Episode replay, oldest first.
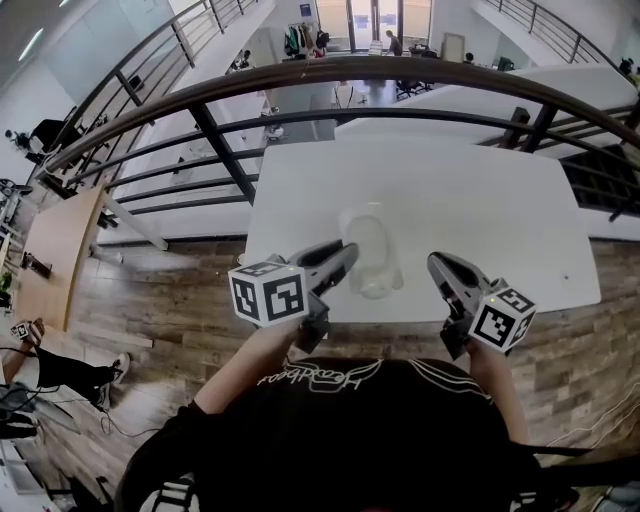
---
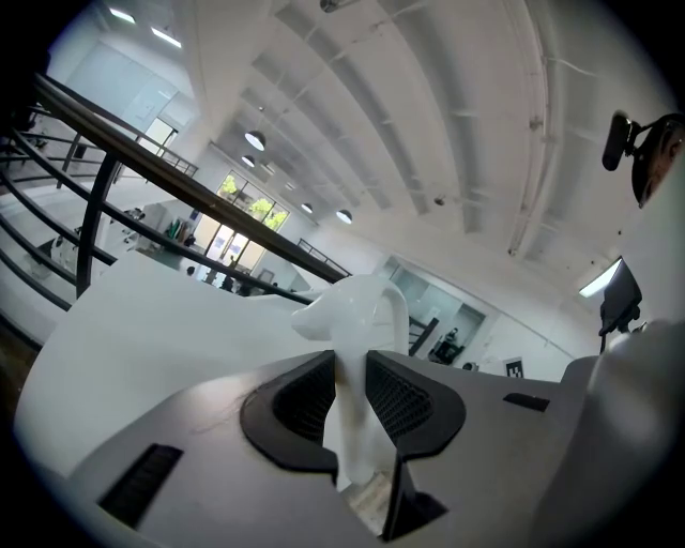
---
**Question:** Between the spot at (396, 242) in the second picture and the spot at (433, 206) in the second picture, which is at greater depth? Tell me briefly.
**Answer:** Farther: the spot at (396, 242) in the second picture

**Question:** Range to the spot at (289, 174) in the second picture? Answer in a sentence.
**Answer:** The camera is 5.78 meters from the spot at (289, 174) in the second picture.

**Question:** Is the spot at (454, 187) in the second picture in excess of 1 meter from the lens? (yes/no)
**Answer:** yes

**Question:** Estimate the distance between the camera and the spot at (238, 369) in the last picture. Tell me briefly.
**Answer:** 0.28 meters from the camera.

